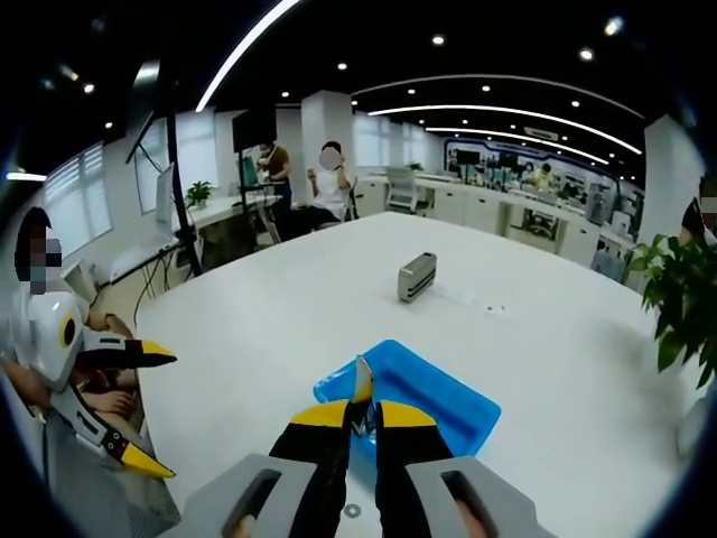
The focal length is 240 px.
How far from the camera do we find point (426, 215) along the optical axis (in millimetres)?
2654

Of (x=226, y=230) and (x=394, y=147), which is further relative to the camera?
(x=394, y=147)

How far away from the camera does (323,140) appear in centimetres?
304.1

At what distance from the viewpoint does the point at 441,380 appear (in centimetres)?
23.9

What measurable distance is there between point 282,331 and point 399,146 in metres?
5.897

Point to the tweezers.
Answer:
(361, 385)

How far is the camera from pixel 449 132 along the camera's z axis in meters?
5.008

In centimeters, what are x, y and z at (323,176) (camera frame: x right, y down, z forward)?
(-35.7, -101.8, 202.9)

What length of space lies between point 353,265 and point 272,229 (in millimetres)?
1708

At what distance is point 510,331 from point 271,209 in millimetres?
2225

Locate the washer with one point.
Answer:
[353, 512]

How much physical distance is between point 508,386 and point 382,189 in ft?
9.302

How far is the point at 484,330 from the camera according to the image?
14.66 inches

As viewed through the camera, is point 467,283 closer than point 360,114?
Yes

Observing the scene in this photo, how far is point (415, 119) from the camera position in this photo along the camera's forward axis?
15.611 ft

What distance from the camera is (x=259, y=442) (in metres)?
0.210

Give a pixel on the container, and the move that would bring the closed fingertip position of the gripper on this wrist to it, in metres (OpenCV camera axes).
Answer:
[448,407], offset (0.098, 0.081, 0.113)

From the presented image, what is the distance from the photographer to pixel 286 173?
2.125m

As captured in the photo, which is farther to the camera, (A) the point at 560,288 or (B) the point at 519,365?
(A) the point at 560,288

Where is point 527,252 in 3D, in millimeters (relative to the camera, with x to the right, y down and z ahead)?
(591, -117, 691)
